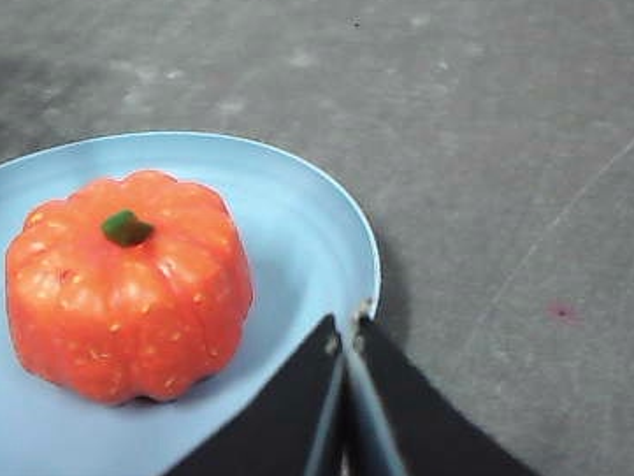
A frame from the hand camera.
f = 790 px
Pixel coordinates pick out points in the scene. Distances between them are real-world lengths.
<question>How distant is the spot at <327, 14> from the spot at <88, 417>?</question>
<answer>~32.8 cm</answer>
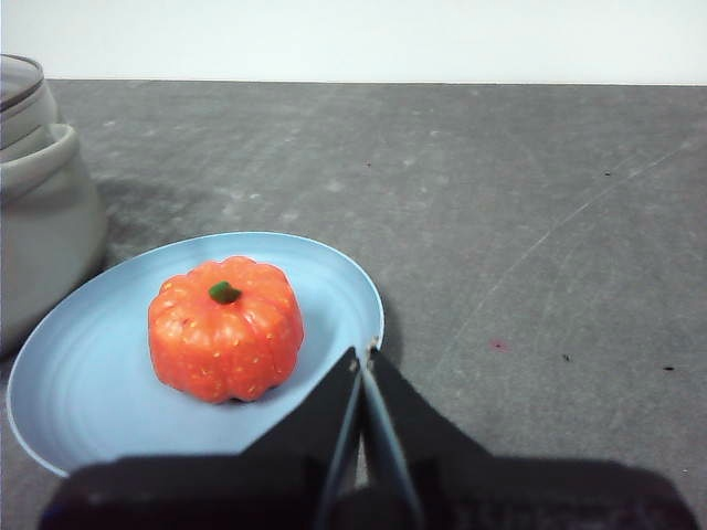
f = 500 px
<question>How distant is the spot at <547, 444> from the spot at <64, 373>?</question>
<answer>~26.0 cm</answer>
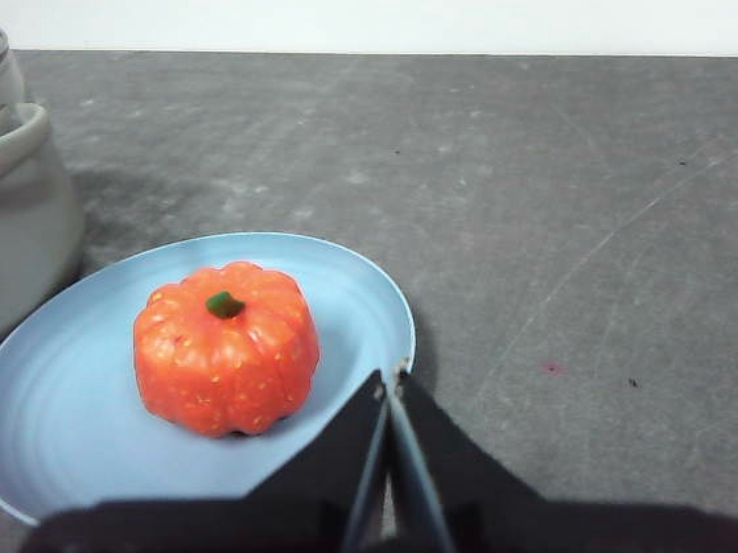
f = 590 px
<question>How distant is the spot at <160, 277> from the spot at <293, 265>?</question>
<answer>~7.7 cm</answer>
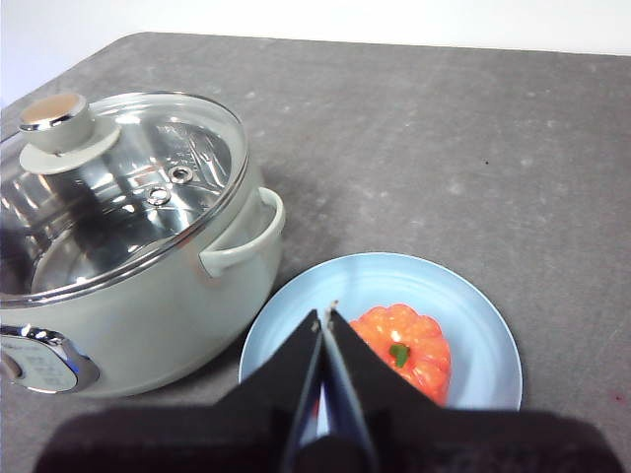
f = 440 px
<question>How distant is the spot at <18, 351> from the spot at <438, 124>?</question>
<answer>~48.7 cm</answer>
